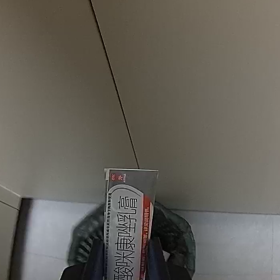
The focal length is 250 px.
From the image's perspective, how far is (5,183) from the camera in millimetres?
609

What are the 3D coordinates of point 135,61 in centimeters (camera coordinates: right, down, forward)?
(-0.3, -7.1, 21.2)

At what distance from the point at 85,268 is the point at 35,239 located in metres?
0.825

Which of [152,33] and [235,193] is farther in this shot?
[235,193]

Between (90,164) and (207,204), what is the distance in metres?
0.323

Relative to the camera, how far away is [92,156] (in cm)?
40.6

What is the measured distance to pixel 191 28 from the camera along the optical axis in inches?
6.78

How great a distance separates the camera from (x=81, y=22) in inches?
6.91

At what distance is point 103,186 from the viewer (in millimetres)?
543

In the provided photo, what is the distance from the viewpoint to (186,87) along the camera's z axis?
0.235m

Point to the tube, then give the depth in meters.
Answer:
[127,252], 0.110 meters

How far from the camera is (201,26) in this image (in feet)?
0.555

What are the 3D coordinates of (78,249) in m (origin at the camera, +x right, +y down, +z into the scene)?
(-0.140, 0.247, 0.511)

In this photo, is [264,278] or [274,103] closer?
[274,103]

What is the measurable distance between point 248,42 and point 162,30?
68 mm

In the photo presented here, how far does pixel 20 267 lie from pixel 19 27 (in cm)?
84.4

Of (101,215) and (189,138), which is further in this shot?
(101,215)

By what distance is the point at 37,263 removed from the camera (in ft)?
2.388
